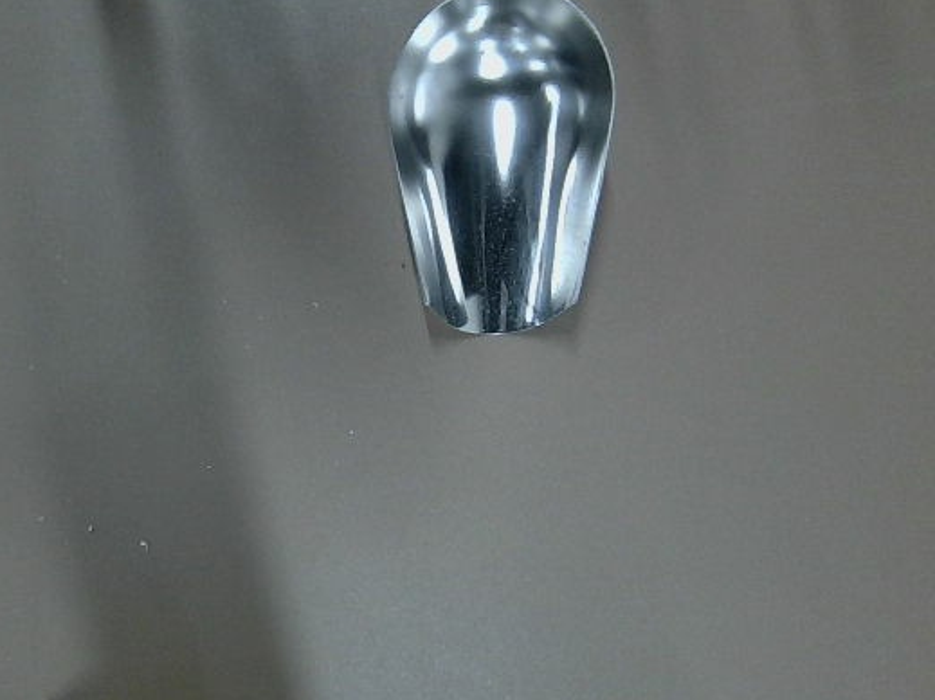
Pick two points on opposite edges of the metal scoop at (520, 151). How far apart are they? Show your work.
Physical span ≈ 9.2 cm
Edge pixels: (395, 151), (606, 151)
Span in the image = 606 - 395 = 211 px
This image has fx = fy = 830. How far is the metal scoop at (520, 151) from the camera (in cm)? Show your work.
Distance from the camera = focal length × physical span / span in the image = 830 × 9.2 / 211 = 36.2 cm
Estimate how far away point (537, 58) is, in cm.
35.6
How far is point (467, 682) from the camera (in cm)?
39.9
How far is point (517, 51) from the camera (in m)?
0.357
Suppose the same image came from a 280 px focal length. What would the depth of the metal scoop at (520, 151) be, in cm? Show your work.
Distance from the camera = focal length × physical span / span in the image = 280 × 9.2 / 211 = 12.2 cm
